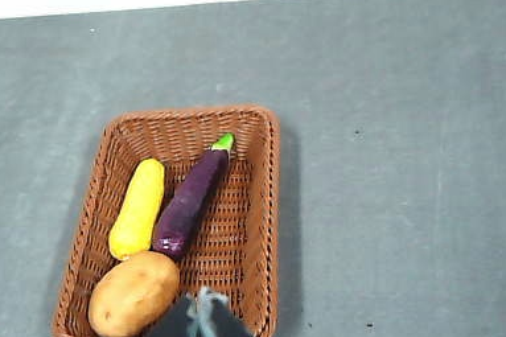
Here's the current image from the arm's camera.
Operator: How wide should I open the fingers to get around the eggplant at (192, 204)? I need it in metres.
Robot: 0.036 metres
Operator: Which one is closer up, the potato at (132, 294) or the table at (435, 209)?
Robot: the potato
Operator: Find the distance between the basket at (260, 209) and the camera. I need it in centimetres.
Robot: 57.0 centimetres
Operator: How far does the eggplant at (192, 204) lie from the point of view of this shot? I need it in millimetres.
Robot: 590 millimetres
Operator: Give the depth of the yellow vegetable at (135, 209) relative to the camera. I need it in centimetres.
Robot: 58.8 centimetres
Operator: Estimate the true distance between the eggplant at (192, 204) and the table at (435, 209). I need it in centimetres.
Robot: 24.7 centimetres
